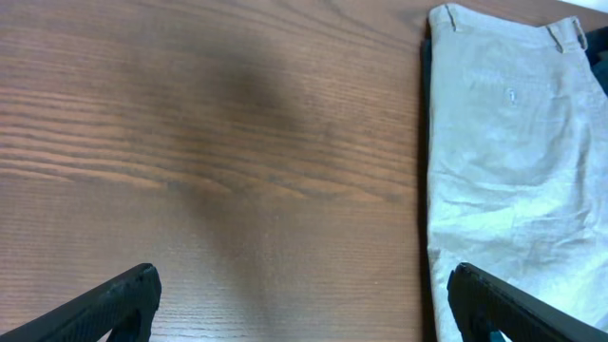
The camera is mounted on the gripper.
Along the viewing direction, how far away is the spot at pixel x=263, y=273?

29 centimetres

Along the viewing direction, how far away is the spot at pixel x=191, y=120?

31 centimetres

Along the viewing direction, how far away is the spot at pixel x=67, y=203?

26 centimetres

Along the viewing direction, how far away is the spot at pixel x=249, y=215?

30 centimetres

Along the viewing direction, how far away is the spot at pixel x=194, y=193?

29 centimetres

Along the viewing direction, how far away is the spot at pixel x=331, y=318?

29 centimetres

